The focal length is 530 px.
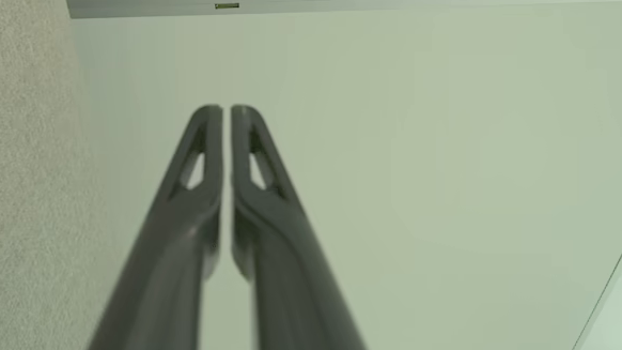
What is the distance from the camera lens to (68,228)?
384mm

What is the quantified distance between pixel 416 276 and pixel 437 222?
0.493ft

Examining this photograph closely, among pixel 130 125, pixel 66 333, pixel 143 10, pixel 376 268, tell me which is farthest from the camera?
pixel 376 268

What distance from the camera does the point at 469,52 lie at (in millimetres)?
818

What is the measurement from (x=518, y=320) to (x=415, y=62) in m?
0.70

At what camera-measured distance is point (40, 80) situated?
32.2 centimetres

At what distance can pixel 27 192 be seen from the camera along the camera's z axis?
305 millimetres

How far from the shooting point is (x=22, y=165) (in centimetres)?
29.8

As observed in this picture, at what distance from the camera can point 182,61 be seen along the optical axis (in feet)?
2.51

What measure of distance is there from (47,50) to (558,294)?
115.6 cm

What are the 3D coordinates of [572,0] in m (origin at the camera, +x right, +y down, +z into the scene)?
(0.368, -0.249, 0.785)

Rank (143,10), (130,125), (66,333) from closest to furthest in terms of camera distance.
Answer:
(66,333) < (143,10) < (130,125)

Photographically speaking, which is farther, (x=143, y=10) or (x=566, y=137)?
(x=566, y=137)

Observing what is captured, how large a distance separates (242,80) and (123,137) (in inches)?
8.92

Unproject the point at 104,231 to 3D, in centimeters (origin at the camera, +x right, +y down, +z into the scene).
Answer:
(-19.6, 5.5, 48.6)

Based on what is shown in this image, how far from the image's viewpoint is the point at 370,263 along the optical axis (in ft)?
3.59

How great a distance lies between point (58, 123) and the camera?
35.8 cm

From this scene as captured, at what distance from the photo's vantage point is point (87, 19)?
0.70 m

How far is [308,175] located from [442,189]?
24.0 centimetres

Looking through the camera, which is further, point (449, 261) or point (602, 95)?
point (449, 261)

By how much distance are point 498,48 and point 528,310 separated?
2.133ft

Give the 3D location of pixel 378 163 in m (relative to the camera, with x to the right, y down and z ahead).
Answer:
(0.112, -0.024, 0.935)

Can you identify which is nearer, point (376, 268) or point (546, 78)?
point (546, 78)
